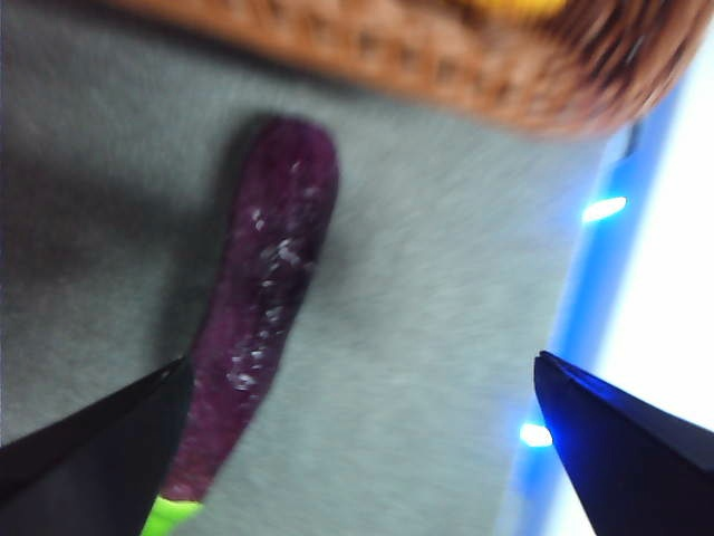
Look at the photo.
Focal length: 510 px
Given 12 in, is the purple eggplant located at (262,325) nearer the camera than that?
yes

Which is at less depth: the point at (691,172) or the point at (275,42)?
the point at (275,42)

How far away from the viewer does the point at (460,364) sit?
8.8 in

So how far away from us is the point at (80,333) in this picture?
7.7 in

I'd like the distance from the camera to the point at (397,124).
8.5 in

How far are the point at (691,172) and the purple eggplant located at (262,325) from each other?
8.4 in

